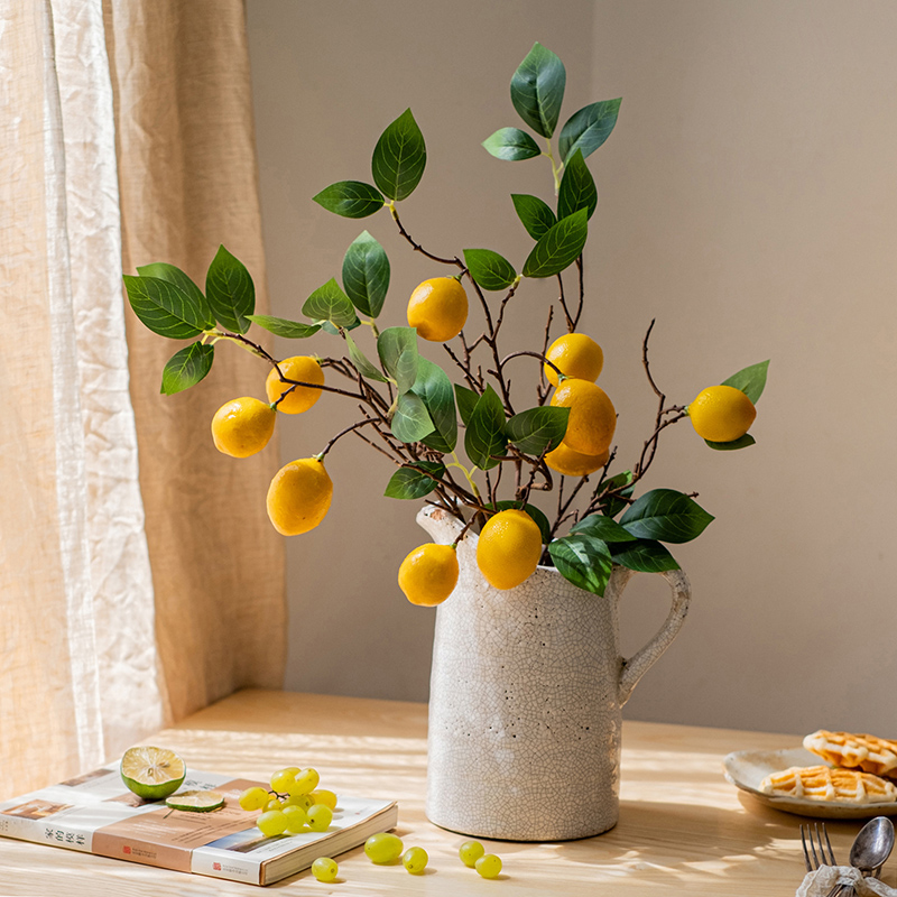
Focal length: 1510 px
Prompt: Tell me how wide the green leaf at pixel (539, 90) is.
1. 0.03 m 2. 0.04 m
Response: 2.

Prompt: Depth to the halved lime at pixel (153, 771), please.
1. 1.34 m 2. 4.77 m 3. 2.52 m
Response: 1.

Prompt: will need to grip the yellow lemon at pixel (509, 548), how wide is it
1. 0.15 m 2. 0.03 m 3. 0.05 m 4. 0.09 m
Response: 3.

